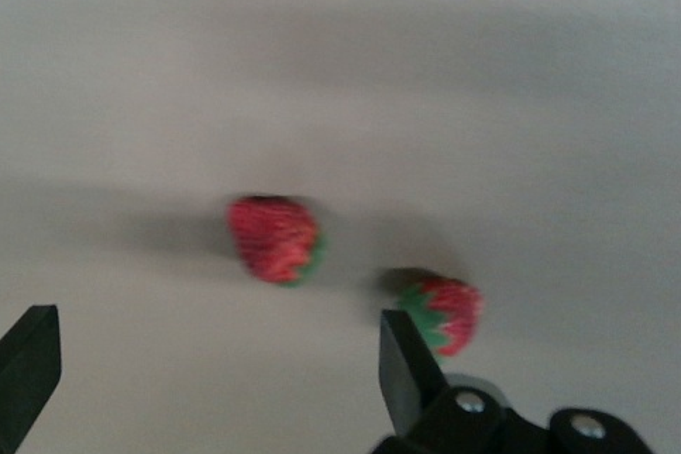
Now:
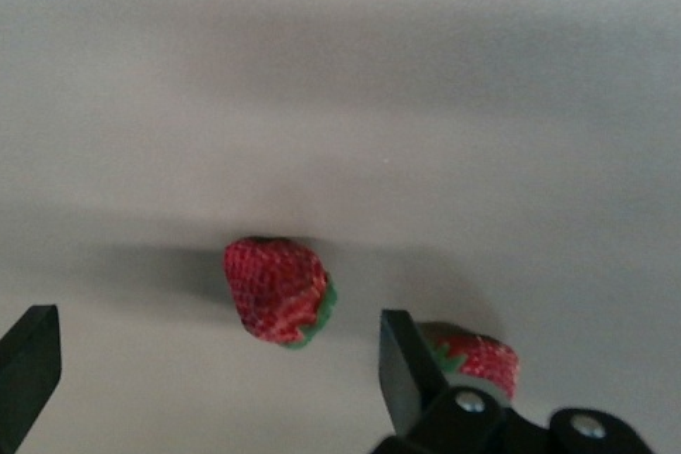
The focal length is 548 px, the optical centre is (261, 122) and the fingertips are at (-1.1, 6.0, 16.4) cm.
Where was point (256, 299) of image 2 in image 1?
[255, 246]
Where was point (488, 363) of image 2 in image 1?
[452, 298]
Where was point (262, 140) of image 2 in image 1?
[260, 113]
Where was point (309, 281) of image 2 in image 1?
[302, 232]
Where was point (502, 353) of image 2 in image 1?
[466, 291]
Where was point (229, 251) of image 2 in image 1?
[231, 207]
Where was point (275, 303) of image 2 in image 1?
[272, 250]
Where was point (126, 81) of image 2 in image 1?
[140, 65]
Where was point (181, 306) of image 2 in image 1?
[189, 256]
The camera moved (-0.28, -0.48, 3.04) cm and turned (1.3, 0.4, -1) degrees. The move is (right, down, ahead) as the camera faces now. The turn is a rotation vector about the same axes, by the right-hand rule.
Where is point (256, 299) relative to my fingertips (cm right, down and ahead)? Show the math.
In image 1: (255, 246)
Lens distortion: small
With the camera's turn undone = (255, 246) rotated by (-1.3, -0.4, 1) degrees = (249, 259)
Parallax in y = 259 − 299 = -40 px
Pixels from centre = 259 − 122 = 137 px
Depth = (focal length × move down − pixels from centre × move ahead) ÷ parallax = (548 × (-0.48) − 137 × 3.04) ÷ (-40) = (-263.04 − 416.48) ÷ (-40) = -679.52 ÷ (-40) = 17.0 cm
Right of the camera = (x − centre x) × depth ÷ focal length = (256 − 261) × 17.0 ÷ 548 = -0.2 cm
Down from the camera = (y − centre y) × depth ÷ focal length = (299 − 122) × 17.0 ÷ 548 = 5.5 cm
From the fingertips = (right, down, depth) − fingertips = (-0.2, 5.5, 17.0) − (-1.1, 6.0, 16.4) = (0.9, -0.5, 0.6) cm
Between the fingers? maybe
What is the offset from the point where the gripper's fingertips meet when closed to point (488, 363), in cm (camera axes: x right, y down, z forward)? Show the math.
In image 1: (452, 298)
Lens distortion: small
With the camera's turn undone = (452, 298) rotated by (-1.3, -0.4, 1) degrees = (446, 315)
Parallax in y = 315 − 363 = -48 px
Pixels from centre = 315 − 122 = 193 px
Depth = (focal length × move down − pixels from centre × move ahead) ÷ parallax = (548 × (-0.48) − 193 × 3.04) ÷ (-48) = (-263.04 − 586.72) ÷ (-48) = -849.76 ÷ (-48) = 17.7 cm
Right of the camera = (x − centre x) × depth ÷ focal length = (488 − 261) × 17.7 ÷ 548 = 7.3 cm
Down from the camera = (y − centre y) × depth ÷ focal length = (363 − 122) × 17.7 ÷ 548 = 7.8 cm
From the fingertips = (right, down, depth) − fingertips = (7.3, 7.8, 17.7) − (-1.1, 6.0, 16.4) = (8.4, 1.8, 1.3) cm
Between the fingers? no
